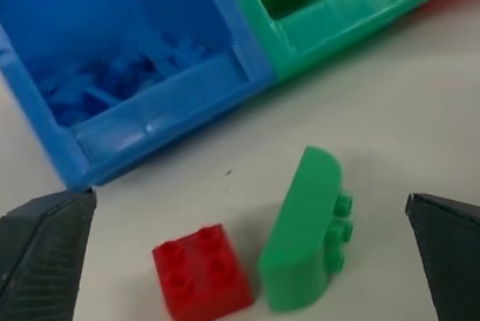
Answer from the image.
Operator: Picture this frame reflected across its horizontal center line. On which side of the small red studded plastic brick located at (201,276), right or left, does the curved-side green plastic brick located at (301,229) land?
Robot: right
Operator: If the small red studded plastic brick located at (201,276) is tapped gently on its left side as the camera sees it, so it shifts a bit, are the curved-side green plastic brick located at (301,229) and the small red studded plastic brick located at (201,276) further apart or closer together afterwards?
Robot: closer together
